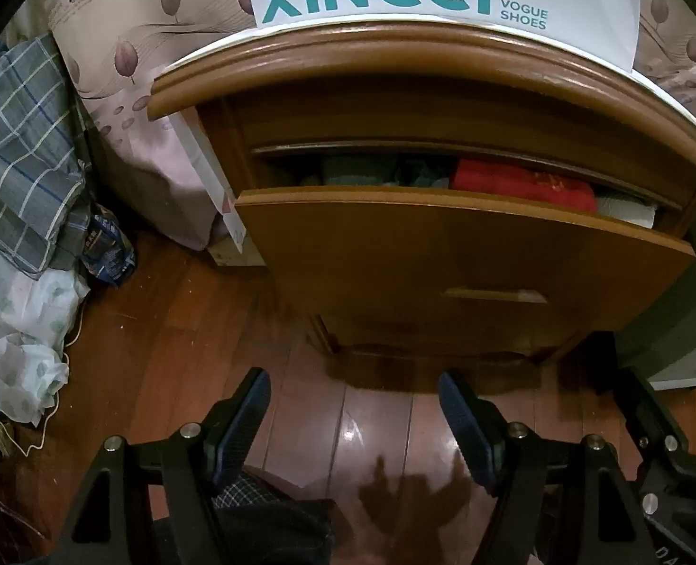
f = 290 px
I need to know which is nearer the camera, the spot at 413,455 or the spot at 555,174. Tell me briefly.
I'd say the spot at 555,174.
Find the real distance, not the image one, between the spot at 272,115 and the spot at 555,174. Tell me briefly.
About 24.7 cm apart.
The spot at 289,198 or the spot at 292,410: which one is nearer the camera? Tell me briefly.
The spot at 289,198.
Determine the distance from the spot at 484,392 to the spot at 289,198. Tell me briefly.
The distance is about 46.7 cm.
What is the distance between the camera and the spot at 484,392? Tell me briefly.
Depth: 46.4 cm.
I'd like to know the distance between the spot at 413,455 and the spot at 292,410. Tell me briefly.
Estimated: 23.2 cm.
Which has the larger depth value, the spot at 272,115 or the spot at 222,202? Tell me briefly.
Looks like the spot at 222,202.
